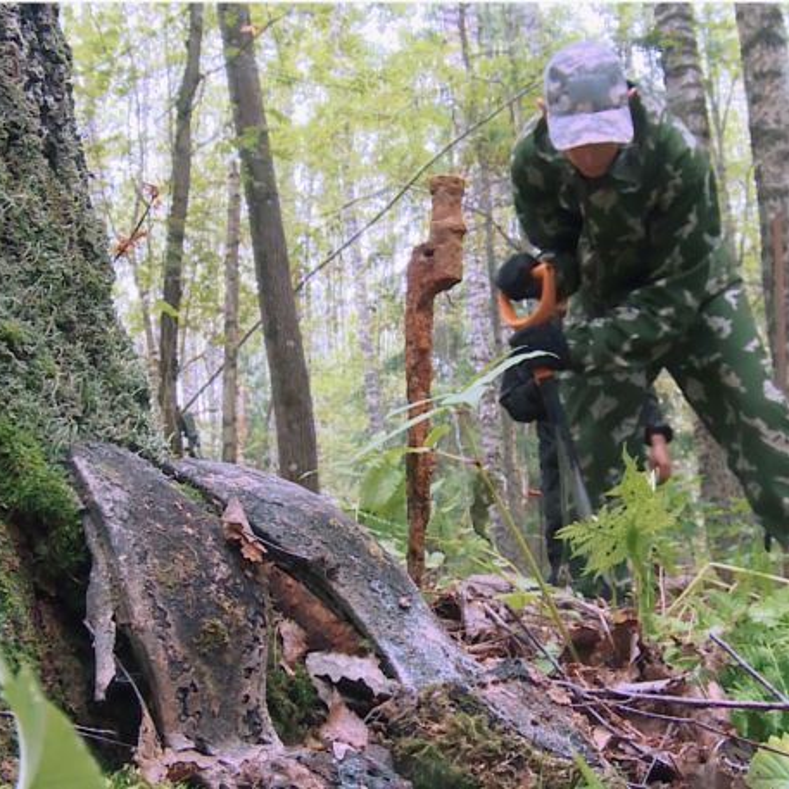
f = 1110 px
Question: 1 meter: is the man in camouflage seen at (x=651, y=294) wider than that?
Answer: No

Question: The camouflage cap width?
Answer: ~0.17 meters

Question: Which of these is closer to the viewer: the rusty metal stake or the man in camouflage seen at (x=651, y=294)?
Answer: The rusty metal stake

